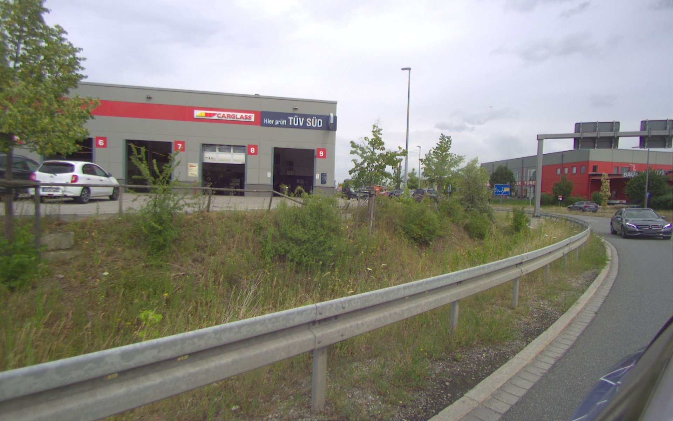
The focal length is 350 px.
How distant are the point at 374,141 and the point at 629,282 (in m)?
9.42

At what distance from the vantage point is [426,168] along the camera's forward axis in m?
22.5

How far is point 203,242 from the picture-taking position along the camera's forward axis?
9.53 meters

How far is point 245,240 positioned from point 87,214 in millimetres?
3965

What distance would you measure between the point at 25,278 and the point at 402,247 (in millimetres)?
11567

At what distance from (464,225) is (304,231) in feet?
48.6

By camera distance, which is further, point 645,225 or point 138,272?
point 645,225

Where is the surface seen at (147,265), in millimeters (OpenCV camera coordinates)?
(-4323, 1320, 8146)

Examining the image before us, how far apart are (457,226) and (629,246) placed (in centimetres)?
915

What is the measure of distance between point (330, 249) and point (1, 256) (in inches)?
309

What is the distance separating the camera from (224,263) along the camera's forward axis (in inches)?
354

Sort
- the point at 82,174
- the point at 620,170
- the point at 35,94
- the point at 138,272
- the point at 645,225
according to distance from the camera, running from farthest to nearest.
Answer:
the point at 620,170
the point at 645,225
the point at 82,174
the point at 138,272
the point at 35,94

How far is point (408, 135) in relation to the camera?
2014cm

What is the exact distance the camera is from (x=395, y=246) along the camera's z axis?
47.3ft

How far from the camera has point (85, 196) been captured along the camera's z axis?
12.7 meters

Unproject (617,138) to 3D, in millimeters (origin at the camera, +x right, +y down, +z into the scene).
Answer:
(22363, -5128, 27222)

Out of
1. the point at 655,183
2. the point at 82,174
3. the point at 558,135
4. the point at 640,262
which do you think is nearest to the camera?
the point at 640,262

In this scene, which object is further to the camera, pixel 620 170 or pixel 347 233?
pixel 620 170

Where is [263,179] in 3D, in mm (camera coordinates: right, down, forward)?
(-4932, -1899, 25166)

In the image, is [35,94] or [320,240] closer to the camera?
[35,94]

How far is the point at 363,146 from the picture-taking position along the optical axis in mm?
14796

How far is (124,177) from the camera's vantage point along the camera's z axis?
23787 mm

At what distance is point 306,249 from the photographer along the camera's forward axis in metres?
10.9
